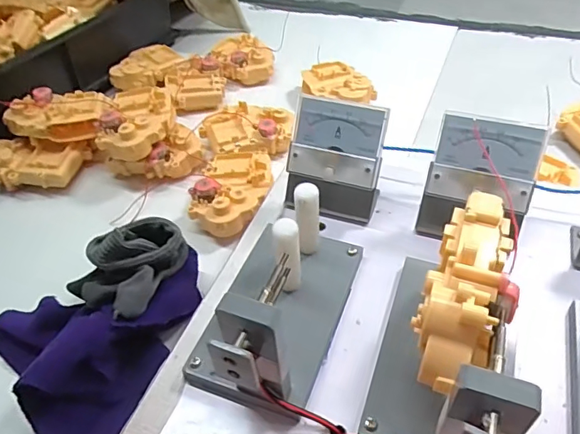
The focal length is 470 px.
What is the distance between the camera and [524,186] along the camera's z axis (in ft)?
0.958

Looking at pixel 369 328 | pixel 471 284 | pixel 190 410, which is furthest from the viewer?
pixel 369 328

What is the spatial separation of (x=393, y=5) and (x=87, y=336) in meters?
0.723

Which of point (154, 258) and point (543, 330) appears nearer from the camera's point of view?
point (543, 330)

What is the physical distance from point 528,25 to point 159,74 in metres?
0.547

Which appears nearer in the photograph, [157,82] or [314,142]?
[314,142]

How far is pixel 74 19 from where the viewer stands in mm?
578

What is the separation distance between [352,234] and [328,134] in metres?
0.073

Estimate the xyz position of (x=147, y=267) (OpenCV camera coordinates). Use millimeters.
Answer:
(-99, 35, 325)

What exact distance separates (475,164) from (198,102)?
0.377 meters

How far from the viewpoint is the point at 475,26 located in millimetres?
718

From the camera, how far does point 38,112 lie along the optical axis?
0.472m

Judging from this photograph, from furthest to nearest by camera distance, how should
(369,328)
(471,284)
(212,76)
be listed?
(212,76) → (369,328) → (471,284)

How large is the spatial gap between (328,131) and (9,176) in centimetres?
33.2

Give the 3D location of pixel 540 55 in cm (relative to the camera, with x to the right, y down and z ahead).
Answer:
(32.0, -20.7, 60.1)

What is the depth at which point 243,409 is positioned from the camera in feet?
0.835

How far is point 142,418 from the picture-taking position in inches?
9.78

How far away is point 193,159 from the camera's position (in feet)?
1.575

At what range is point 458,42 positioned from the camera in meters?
0.685

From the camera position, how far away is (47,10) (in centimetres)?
64.1

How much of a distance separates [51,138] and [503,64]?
0.541m

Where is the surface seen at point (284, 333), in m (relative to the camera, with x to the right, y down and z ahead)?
(-0.003, 0.066, 0.267)

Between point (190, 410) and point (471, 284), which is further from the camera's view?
point (190, 410)
